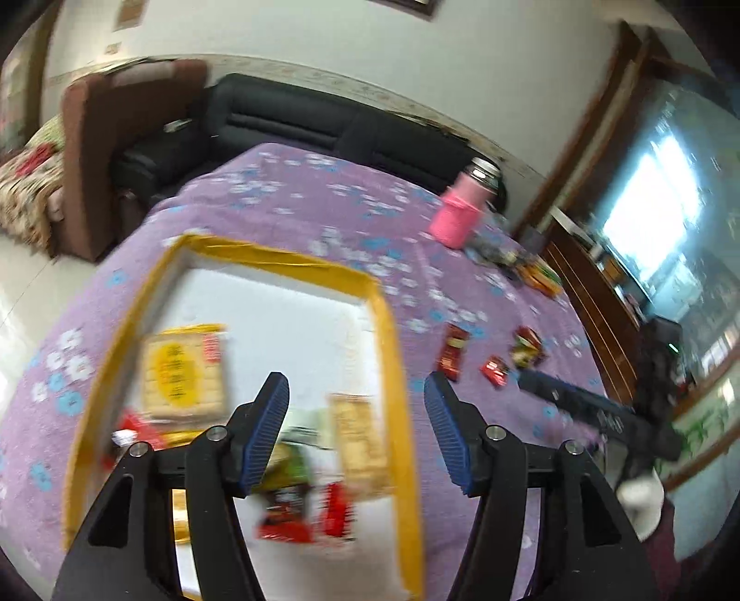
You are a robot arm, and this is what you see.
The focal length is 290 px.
Is the spot at pixel (262, 351) more in the foreground than the yellow round label at (183, 370)? (yes/no)
Answer: No.
which is deeper the spot at pixel (450, 285) or the spot at pixel (314, 453)
Answer: The spot at pixel (450, 285).
Is the tan cracker pack at (358, 435) set back farther from the camera than the spot at pixel (493, 291)? (yes/no)
Answer: No.
How far from the camera would you say the spot at pixel (361, 534) is? No need to be exact.
Answer: 16 cm.
Estimate the distance from the camera to the spot at pixel (183, 297). No need to be exact.
Answer: 24 cm.
The tan cracker pack at (358, 435) from the yellow round label at (183, 370), distance? No need to be exact.
Answer: 14 cm.
Depth to the spot at pixel (447, 66), please. No need to be exact.
Answer: 116 cm.
How far from the spot at pixel (447, 66) is the spot at pixel (262, 351)? No need to be exact.
Answer: 179 cm.
